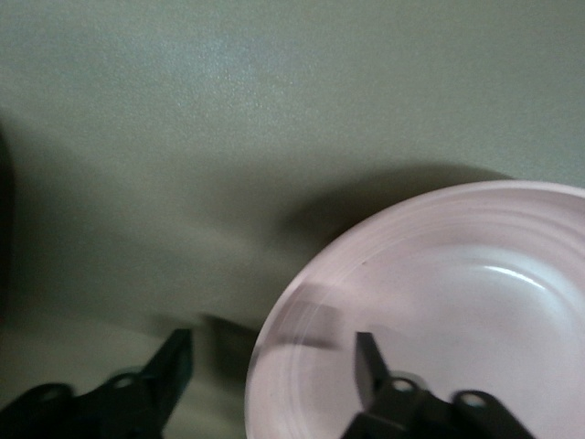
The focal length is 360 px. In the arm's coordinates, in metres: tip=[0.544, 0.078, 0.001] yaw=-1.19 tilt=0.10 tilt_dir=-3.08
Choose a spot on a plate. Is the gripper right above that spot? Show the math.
Plate: pixel (463, 276)
Where the gripper would land: (273, 357)
Offset right in the picture ≈ 0.086 m
Offset up in the picture ≈ 0.038 m
Picture right, in the arm's axes = (cos(yaw), sin(yaw)) = (cos(-1.19), sin(-1.19)) = (0.372, -0.928)
Picture up, in the arm's axes = (-sin(yaw), cos(yaw)) = (0.928, 0.372)
Move = offset right × picture right + offset up × picture up = 0.086 × (0.372, -0.928) + 0.038 × (0.928, 0.372) = (0.067, -0.066) m
New position = tip + move = (0.544, 0.078) + (0.067, -0.066) = (0.611, 0.012) m
Length of the move = √(0.067² + (-0.066)²) = 0.094 m
Lined up (within 0.02 m)? 0.094 ≥ 0.02, so no
